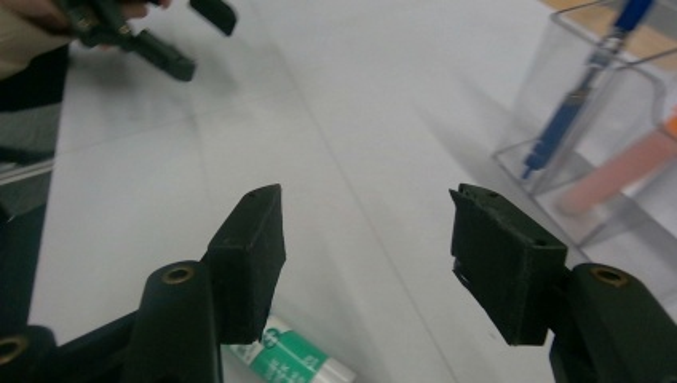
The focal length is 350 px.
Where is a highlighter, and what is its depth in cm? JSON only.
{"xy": [650, 153], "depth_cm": 14.8}
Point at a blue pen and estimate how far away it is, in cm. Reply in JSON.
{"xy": [572, 107], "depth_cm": 17.6}
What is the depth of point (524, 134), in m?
0.215
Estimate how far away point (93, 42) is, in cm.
22.4
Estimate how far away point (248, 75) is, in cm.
32.1
